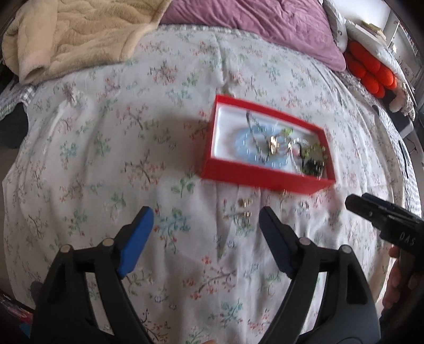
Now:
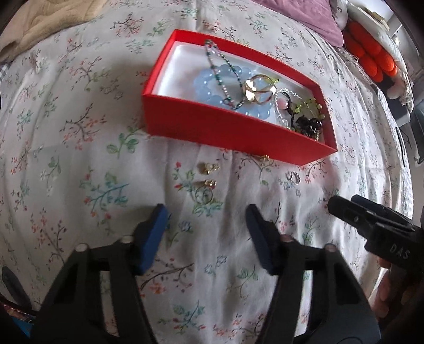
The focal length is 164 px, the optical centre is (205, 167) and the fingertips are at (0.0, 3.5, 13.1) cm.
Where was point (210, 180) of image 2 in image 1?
[247, 211]
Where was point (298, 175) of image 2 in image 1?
[308, 202]
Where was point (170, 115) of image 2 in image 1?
[223, 169]
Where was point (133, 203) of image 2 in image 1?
[195, 230]
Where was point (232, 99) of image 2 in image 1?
[262, 154]
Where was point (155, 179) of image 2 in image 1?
[209, 212]
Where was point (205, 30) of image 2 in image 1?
[231, 82]
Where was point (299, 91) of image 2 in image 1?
[308, 137]
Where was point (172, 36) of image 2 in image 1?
[215, 101]
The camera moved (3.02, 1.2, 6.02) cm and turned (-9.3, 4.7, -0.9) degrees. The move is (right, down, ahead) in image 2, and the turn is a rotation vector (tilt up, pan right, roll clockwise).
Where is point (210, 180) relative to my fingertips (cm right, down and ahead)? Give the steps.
Same point in image 1: (247, 211)
Lens distortion: too large to triangulate
Depth: about 14.4 cm
Right of the camera = (x - centre x) * depth / focal length = (210 - 205) * 14.4 / 164 = 0.4 cm
Down from the camera = (y - centre y) * depth / focal length = (180 - 167) * 14.4 / 164 = 1.1 cm
Offset = (right, down, depth) - fingertips = (0.4, 1.1, 14.4) - (0.0, 3.5, 13.1) = (0.4, -2.4, 1.3) cm
Is that point where the fingertips would close? no
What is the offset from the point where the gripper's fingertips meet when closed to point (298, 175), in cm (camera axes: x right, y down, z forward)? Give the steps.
Same point in image 1: (308, 202)
Lens distortion: too large to triangulate
Depth: about 16.7 cm
Right of the camera: about 10.8 cm
Down from the camera: about 1.0 cm
Offset = (right, down, depth) - fingertips = (10.8, 1.0, 16.7) - (0.0, 3.5, 13.1) = (10.8, -2.5, 3.6) cm
Is that point where the fingertips would close? no
